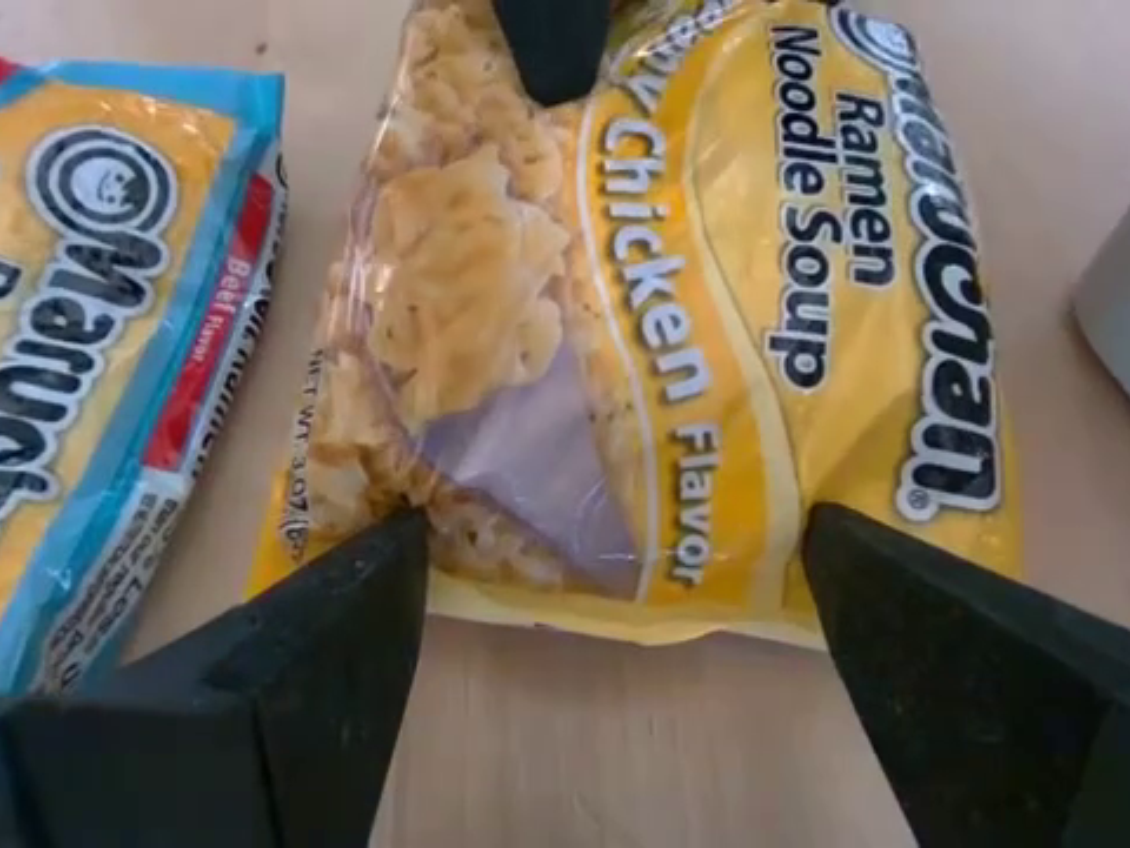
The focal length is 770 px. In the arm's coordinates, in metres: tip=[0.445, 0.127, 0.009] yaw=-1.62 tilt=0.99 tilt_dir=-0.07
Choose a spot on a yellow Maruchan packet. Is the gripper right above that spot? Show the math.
Yellow Maruchan packet: at (660, 349)
Going straight down, the gripper lands at: (627, 556)
Gap right in the image ≈ 0.004 m
Gap up in the image ≈ 0.022 m
Image right, in the arm's axes = (cos(yaw), sin(yaw)) = (cos(-1.62), sin(-1.62)) = (-0.049, -0.999)
Image up, in the arm's axes = (-sin(yaw), cos(yaw)) = (0.999, -0.049)
Move = gap right · image right + gap up · image up = 0.004 · (-0.049, -0.999) + 0.022 · (0.999, -0.049) = (0.022, -0.005) m
Target = tip + move = (0.445, 0.127) + (0.022, -0.005) = (0.467, 0.122) m
Distance to move = √(0.022² + (-0.005)²) = 0.023 m
Lined up (within 0.02 m)? 0.023 ≥ 0.02, so no
